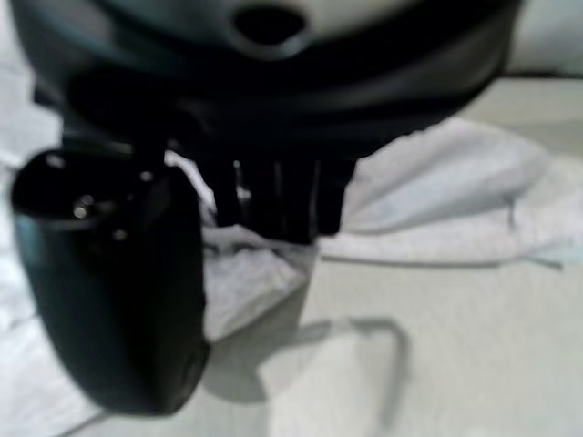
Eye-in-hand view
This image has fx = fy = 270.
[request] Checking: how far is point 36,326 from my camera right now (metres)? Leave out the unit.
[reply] 0.112
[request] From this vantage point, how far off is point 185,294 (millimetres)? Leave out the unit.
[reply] 78
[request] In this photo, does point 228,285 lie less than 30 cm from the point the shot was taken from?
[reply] yes
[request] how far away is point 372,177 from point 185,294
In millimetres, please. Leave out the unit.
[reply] 113
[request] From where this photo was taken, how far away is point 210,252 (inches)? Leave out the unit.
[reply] 4.9
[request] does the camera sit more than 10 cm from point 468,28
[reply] no
